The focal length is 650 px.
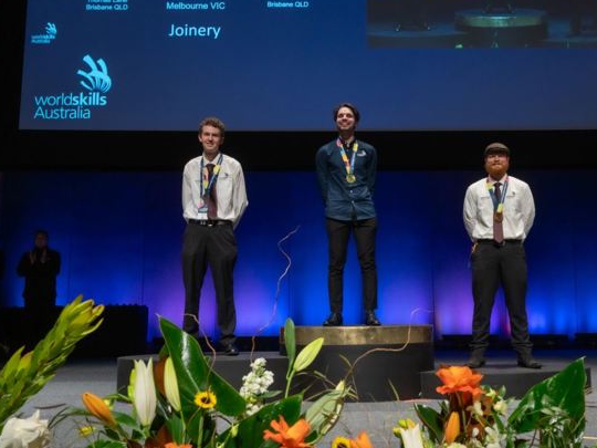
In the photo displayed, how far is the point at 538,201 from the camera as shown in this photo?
7861 mm

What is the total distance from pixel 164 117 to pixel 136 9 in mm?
963

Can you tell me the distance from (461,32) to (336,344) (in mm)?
3546

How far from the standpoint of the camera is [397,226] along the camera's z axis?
7.83 m

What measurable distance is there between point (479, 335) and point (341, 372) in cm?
104

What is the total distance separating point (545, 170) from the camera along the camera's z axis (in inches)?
311

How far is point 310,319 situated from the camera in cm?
768

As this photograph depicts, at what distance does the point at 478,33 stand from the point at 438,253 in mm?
2890

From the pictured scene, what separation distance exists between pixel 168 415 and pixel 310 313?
23.7 feet

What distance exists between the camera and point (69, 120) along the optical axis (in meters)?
5.69

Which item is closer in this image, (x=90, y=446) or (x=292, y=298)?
(x=90, y=446)

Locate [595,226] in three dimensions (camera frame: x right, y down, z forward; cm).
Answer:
(369, 3, 784)

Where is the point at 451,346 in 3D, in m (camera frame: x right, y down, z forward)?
(1.81, 1.45, 7.55)

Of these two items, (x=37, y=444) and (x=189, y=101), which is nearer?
(x=37, y=444)

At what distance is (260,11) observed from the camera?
575 cm

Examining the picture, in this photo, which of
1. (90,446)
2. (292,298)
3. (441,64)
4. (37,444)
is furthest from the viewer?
(292,298)

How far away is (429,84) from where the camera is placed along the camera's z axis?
18.7 ft

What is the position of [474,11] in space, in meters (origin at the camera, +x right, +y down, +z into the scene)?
(1.59, -1.91, 5.79)

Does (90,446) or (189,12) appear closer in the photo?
(90,446)

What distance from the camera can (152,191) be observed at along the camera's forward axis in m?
7.95

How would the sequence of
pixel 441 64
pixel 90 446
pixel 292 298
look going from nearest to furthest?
pixel 90 446 < pixel 441 64 < pixel 292 298

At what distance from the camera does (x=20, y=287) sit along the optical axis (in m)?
7.96

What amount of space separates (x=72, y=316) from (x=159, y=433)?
147 millimetres
